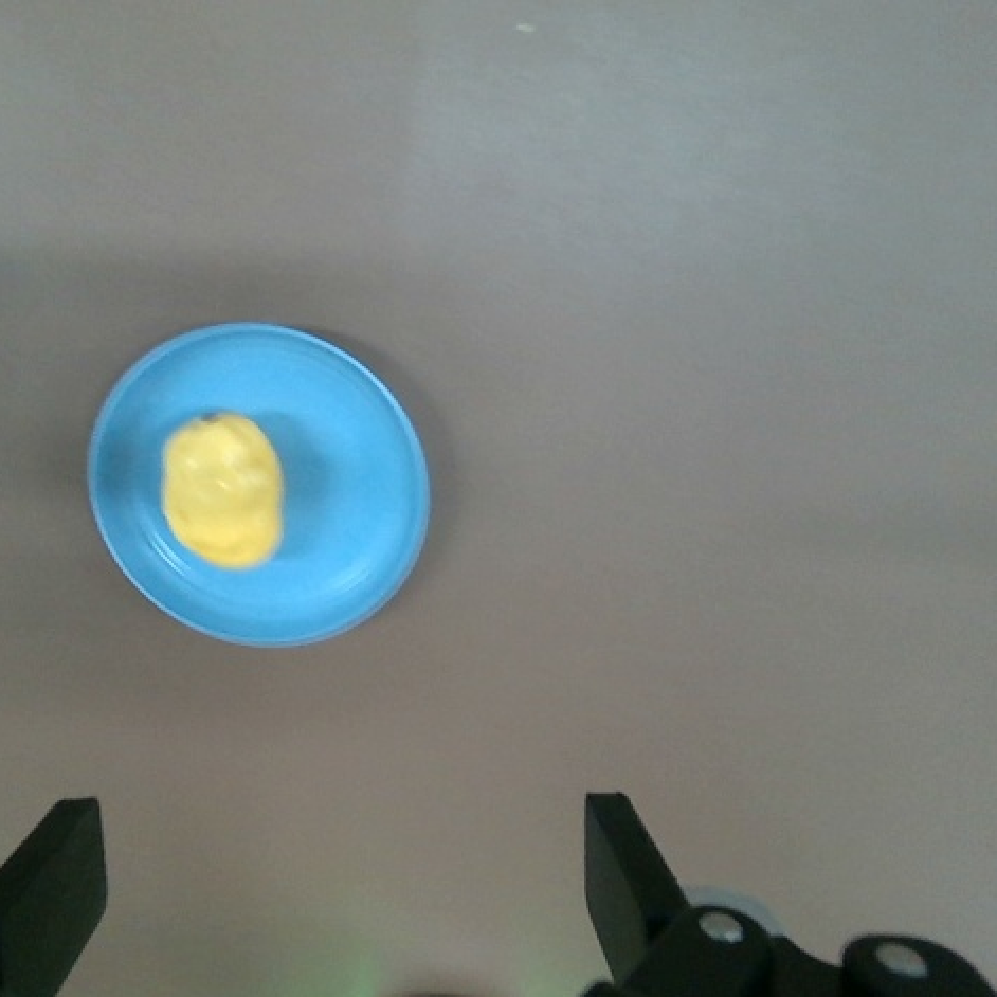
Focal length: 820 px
Prompt: In an unaltered print of this photo, which half, right or left, should you tell a friend to check for the yellow potato?
Response: Left

Prompt: Suppose the picture is rotated 270 degrees clockwise. Is the yellow potato then in the bottom or top half?
Response: Bottom

